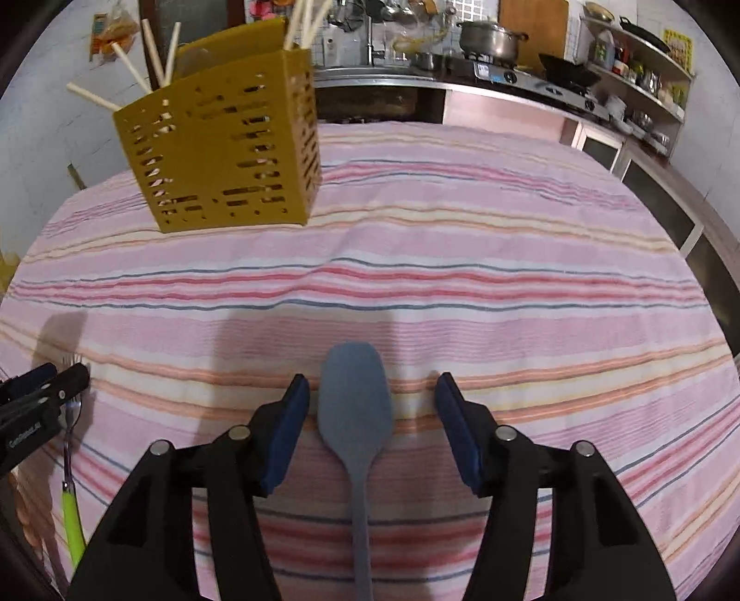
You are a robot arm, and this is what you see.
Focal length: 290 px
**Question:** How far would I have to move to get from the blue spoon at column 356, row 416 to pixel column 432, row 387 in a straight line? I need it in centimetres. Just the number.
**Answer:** 3.8

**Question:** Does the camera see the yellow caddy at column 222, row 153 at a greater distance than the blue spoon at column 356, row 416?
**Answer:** Yes.

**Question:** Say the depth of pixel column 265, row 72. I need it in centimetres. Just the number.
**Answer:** 11.6

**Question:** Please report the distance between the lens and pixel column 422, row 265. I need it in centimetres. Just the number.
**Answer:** 17.2

